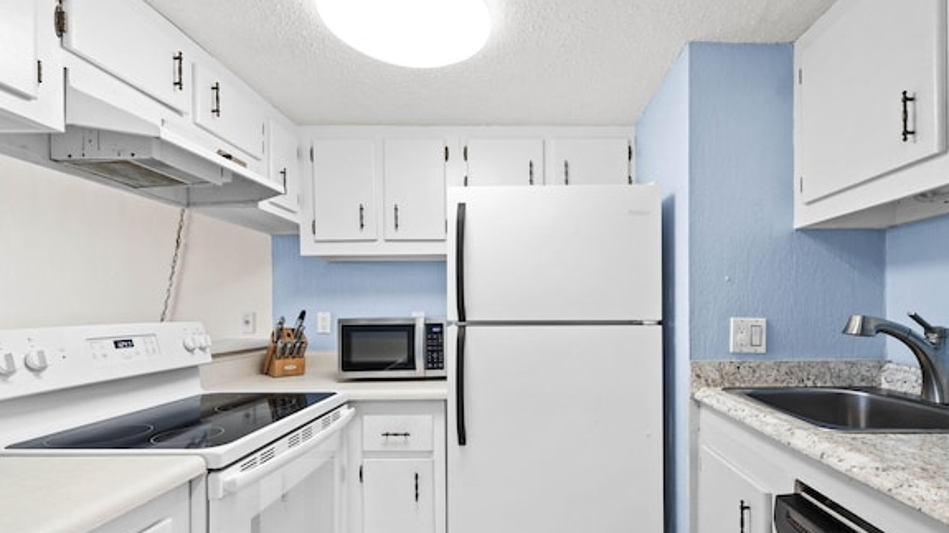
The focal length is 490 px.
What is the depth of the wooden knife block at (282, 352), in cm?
250.0
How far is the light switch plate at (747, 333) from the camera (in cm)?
166.4
